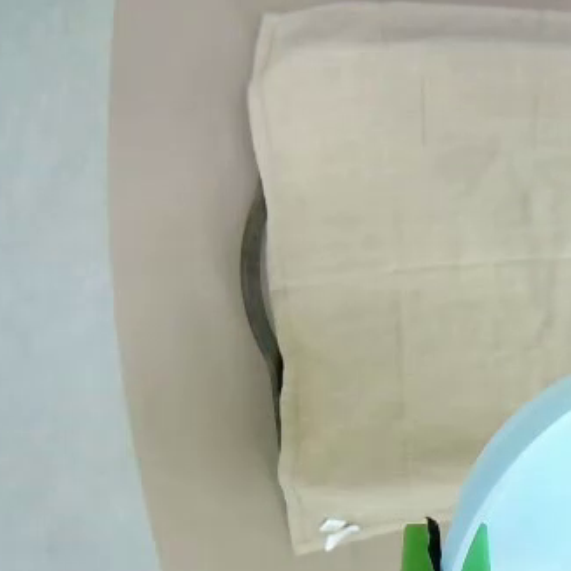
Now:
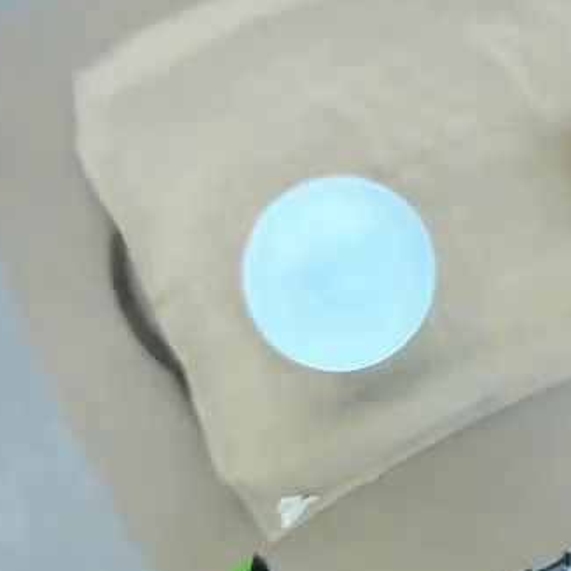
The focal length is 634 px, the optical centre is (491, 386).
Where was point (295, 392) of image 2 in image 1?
[377, 424]
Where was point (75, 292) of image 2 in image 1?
[181, 236]
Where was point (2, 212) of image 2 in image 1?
[129, 117]
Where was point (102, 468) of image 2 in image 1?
[139, 422]
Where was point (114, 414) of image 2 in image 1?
[175, 375]
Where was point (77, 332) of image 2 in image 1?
[167, 277]
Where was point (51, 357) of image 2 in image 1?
[128, 290]
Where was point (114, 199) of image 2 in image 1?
[264, 163]
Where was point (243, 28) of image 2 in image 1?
[458, 51]
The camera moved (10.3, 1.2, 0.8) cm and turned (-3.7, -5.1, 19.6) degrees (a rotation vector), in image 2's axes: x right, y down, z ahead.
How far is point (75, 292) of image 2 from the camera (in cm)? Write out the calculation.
In image 1: (181, 236)
Lens distortion: too large to triangulate
Depth: about 39.2 cm
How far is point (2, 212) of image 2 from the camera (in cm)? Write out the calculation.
In image 1: (129, 117)
Lens distortion: too large to triangulate
Depth: about 37.0 cm
